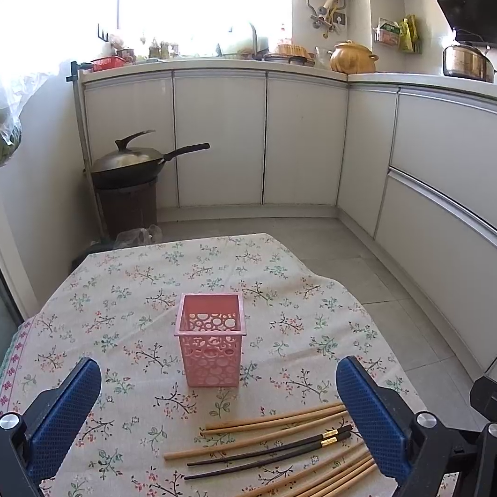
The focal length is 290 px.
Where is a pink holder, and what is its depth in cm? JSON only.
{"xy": [210, 344], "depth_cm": 31.2}
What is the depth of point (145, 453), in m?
0.279
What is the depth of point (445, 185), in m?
0.631
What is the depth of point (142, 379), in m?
0.368
